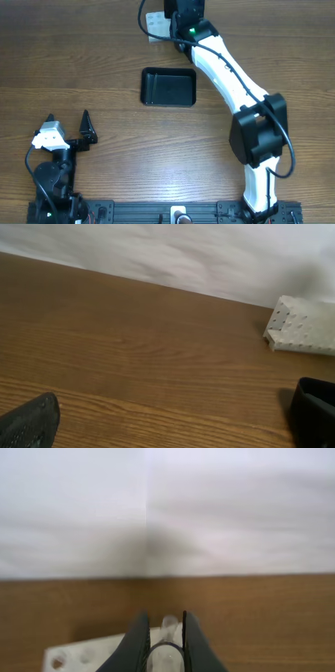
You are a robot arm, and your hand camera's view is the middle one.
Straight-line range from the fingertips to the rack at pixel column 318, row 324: 17.4 inches.
